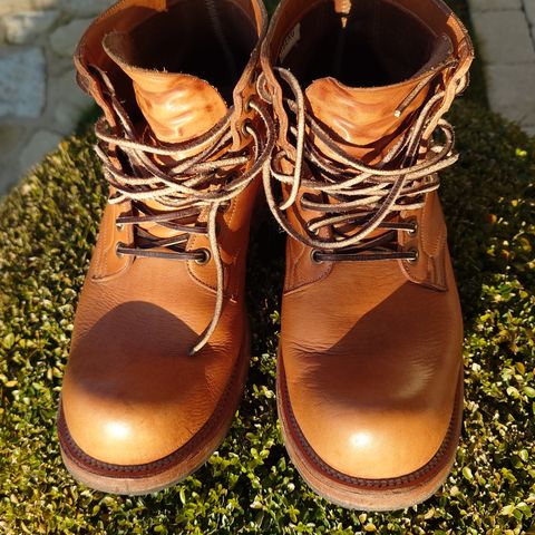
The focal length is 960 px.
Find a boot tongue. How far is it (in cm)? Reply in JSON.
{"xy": [370, 109], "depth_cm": 53.0}
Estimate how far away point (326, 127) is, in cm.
55.0
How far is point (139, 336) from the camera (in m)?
0.577
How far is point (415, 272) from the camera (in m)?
0.586
